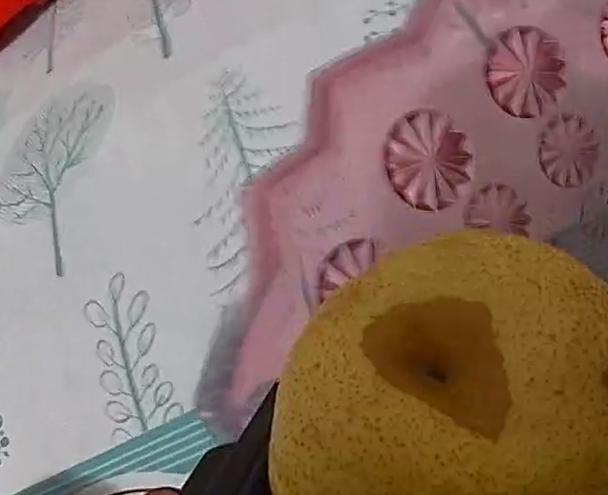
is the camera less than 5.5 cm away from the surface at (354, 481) no
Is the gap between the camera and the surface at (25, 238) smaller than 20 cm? no
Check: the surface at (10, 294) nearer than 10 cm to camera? no
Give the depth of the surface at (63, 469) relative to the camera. The distance from the camera to the surface at (63, 469) is 22 cm.
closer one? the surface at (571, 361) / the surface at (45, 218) Of the surface at (571, 361) and the surface at (45, 218), the one in front from the camera's view is the surface at (571, 361).
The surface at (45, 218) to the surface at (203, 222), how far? distance from the surface at (45, 218) to the surface at (203, 222) is roughly 11 cm
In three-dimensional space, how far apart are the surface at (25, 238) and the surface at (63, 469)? Between the surface at (25, 238) and the surface at (63, 469), the distance is 12 cm.
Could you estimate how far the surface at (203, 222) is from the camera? Along the camera's viewing axis, the surface at (203, 222) is 23 cm out.
